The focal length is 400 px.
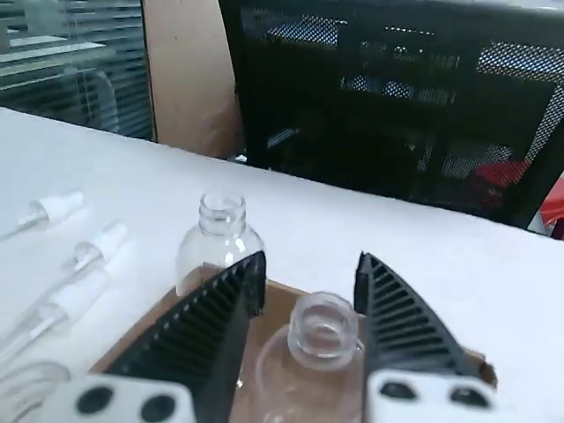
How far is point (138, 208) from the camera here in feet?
1.13

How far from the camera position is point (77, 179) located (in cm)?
37.4

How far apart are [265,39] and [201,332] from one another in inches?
18.66

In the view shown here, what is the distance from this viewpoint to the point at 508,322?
275mm

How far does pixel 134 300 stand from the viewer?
25.6 cm

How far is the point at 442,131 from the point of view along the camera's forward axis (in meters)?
0.50

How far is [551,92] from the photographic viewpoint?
425 millimetres

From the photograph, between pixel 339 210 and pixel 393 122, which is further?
pixel 393 122

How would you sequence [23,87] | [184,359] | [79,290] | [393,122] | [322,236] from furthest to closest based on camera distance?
1. [23,87]
2. [393,122]
3. [322,236]
4. [79,290]
5. [184,359]

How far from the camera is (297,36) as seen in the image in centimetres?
48.7

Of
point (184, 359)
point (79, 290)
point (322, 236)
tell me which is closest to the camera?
point (184, 359)

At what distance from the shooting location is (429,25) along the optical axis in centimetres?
41.9

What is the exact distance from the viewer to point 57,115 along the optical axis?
0.94 meters

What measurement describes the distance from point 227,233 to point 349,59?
0.39 metres

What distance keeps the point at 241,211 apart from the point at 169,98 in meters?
0.92

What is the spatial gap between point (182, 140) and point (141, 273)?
87.4cm

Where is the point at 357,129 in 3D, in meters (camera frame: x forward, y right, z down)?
(0.540, 0.108, -0.104)

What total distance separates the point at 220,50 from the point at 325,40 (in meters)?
0.70

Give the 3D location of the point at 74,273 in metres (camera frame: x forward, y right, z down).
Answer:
(0.255, -0.128, 0.043)

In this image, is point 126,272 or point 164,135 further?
point 164,135

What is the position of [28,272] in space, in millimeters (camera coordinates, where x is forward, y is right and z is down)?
(263, -163, 43)

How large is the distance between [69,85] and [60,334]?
2.863ft

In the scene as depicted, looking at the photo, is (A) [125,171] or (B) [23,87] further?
(B) [23,87]
